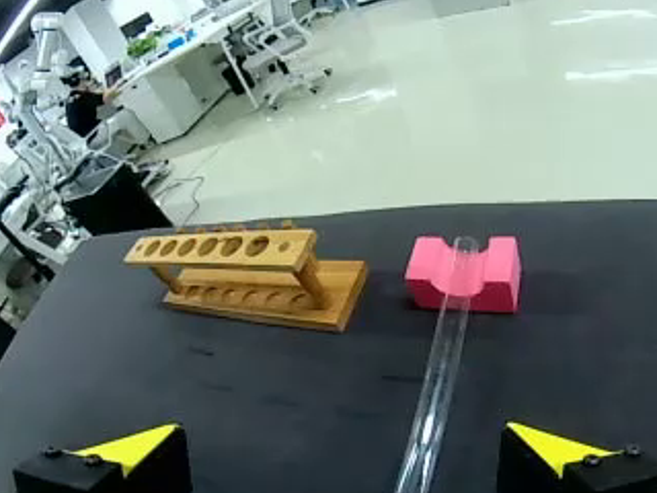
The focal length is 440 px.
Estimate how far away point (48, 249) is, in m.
1.825
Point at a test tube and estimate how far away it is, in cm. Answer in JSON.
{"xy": [448, 339], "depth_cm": 31.3}
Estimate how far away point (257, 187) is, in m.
2.323
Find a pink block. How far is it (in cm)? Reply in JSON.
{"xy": [489, 282], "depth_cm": 29.1}
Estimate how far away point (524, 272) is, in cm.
32.5
